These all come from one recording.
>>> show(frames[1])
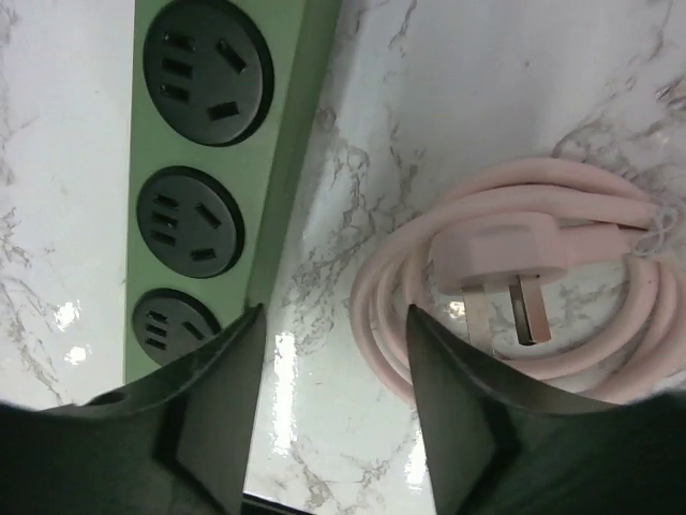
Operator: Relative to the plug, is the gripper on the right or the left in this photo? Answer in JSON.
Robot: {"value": "left"}
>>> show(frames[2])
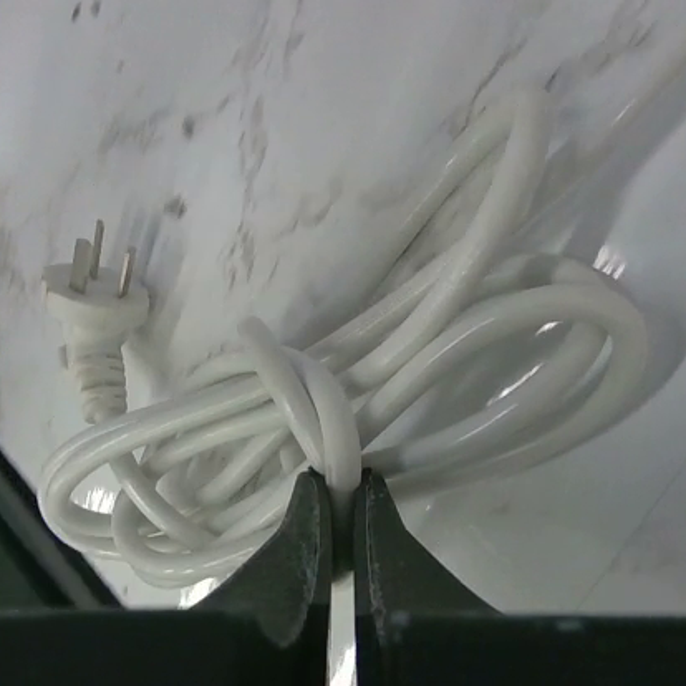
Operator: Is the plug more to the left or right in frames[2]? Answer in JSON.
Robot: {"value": "left"}
